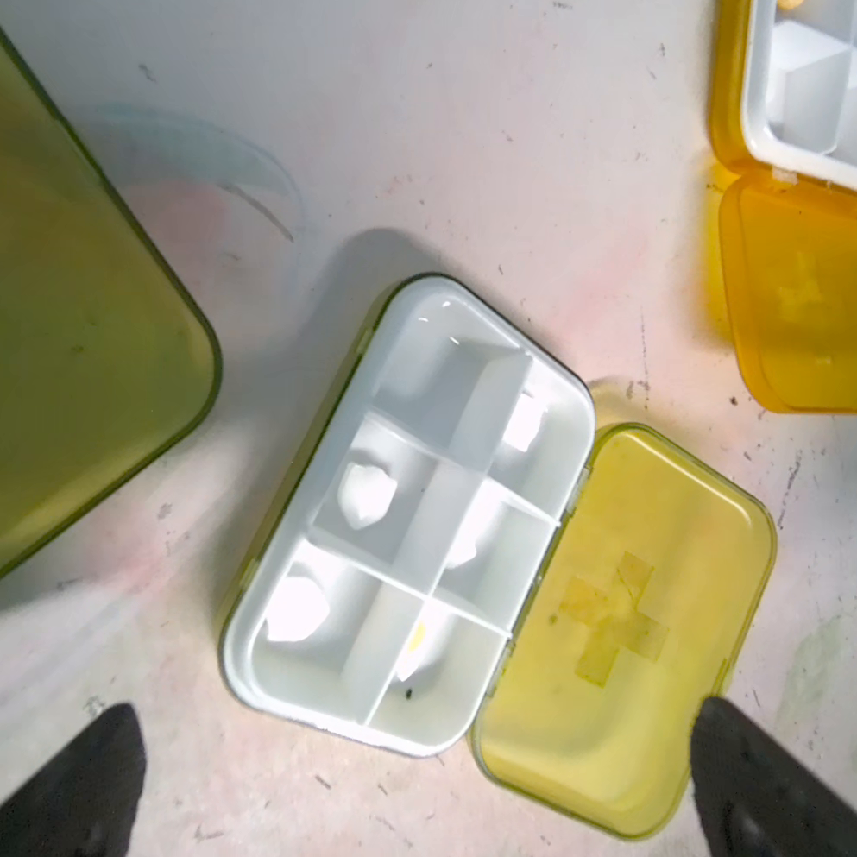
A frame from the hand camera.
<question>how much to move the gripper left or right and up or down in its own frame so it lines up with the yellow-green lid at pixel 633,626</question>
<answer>6.8 cm right, 5.8 cm down.</answer>
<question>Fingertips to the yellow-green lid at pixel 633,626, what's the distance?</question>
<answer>Roughly 11.1 cm.</answer>
